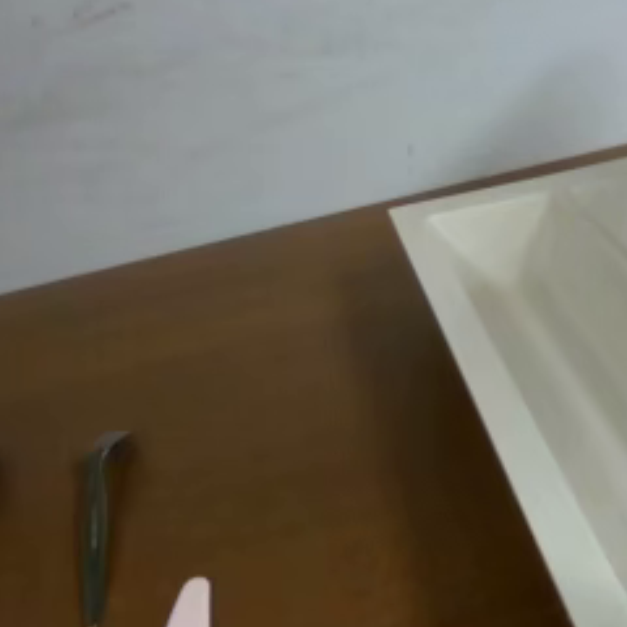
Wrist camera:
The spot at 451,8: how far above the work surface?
120 mm
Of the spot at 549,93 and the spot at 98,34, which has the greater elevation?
the spot at 98,34
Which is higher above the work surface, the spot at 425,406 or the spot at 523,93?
the spot at 523,93
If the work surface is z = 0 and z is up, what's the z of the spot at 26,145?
99 mm
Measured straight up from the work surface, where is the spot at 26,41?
160 mm
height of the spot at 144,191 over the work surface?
49 mm
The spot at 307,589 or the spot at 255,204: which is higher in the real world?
the spot at 255,204
